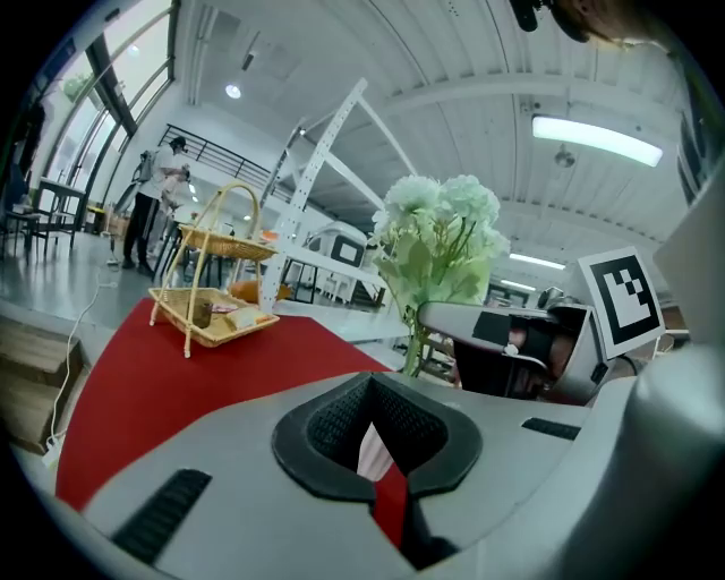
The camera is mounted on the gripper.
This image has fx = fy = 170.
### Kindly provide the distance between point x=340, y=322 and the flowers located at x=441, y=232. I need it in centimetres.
117.9

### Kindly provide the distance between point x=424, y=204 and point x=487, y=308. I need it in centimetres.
10.1

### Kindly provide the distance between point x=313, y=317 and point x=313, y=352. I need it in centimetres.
70.3

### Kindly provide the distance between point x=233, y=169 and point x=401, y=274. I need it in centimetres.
574.7

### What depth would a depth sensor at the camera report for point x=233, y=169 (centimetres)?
333.1

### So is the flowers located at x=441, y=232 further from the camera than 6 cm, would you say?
Yes

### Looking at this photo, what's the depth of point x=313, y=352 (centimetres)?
41.2

